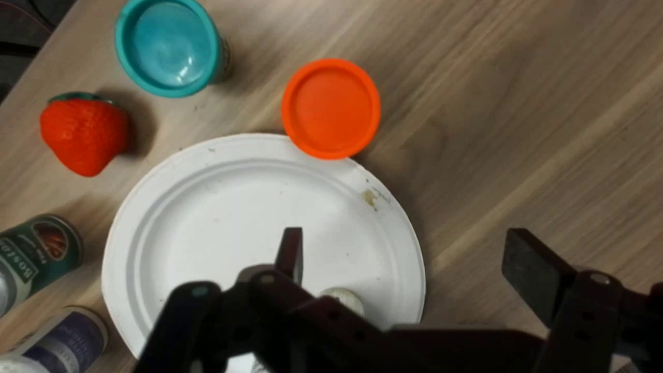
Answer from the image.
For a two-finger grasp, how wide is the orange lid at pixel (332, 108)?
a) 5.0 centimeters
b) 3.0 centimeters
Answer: a) 5.0 centimeters
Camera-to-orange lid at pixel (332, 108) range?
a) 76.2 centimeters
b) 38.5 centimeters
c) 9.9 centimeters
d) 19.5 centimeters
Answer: d) 19.5 centimeters
